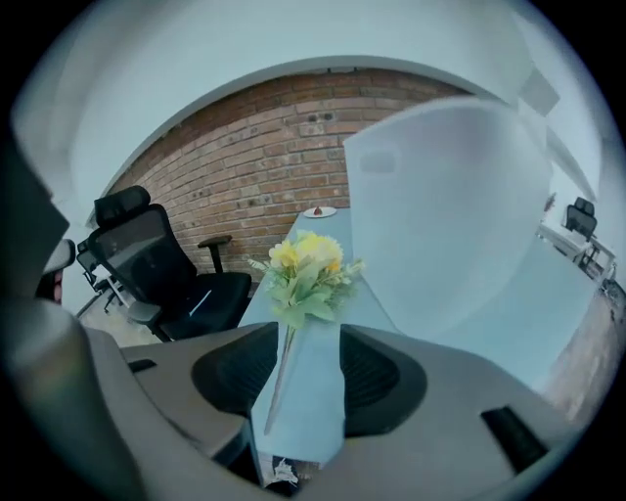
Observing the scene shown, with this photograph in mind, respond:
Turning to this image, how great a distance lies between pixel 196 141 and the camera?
0.588m

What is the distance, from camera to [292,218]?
77.6 cm

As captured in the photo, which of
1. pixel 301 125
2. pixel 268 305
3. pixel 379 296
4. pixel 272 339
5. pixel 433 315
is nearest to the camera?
pixel 272 339

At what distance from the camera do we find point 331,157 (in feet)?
2.008

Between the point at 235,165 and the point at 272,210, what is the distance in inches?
12.41

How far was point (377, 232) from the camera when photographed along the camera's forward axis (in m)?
0.191

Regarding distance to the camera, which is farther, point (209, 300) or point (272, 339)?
point (209, 300)

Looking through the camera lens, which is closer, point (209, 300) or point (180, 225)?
point (209, 300)

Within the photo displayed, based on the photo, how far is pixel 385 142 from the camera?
0.392 feet

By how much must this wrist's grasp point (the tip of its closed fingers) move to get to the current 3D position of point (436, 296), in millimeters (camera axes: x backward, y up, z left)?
(-6, 9, -125)

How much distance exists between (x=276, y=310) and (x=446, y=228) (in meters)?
0.246

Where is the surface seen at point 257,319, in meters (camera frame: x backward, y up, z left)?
(-0.224, -0.117, 0.093)

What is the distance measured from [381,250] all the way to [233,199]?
83.0 cm

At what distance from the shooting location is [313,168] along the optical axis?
64.6 centimetres

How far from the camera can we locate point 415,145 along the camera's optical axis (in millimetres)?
90

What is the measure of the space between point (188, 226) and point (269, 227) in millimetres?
647

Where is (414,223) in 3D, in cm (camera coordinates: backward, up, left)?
(-12.3, 2.5, -9.6)

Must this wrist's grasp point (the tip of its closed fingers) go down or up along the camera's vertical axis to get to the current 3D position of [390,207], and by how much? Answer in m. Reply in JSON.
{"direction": "up", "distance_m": 0.099}

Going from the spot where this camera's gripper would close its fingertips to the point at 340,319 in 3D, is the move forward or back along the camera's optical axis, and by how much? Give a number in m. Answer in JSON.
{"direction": "forward", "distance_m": 0.098}

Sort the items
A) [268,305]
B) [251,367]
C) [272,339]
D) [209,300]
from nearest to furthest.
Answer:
[251,367], [272,339], [268,305], [209,300]

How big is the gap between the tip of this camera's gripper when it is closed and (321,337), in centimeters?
10.3

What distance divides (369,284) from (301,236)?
0.145 meters

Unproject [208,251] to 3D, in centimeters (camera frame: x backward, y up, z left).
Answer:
(-94.9, -1.8, 76.4)

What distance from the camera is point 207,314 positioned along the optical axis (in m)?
0.577

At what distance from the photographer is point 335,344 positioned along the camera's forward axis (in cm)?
17.1

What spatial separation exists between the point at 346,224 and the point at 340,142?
0.395 m

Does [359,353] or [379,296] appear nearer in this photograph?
[359,353]
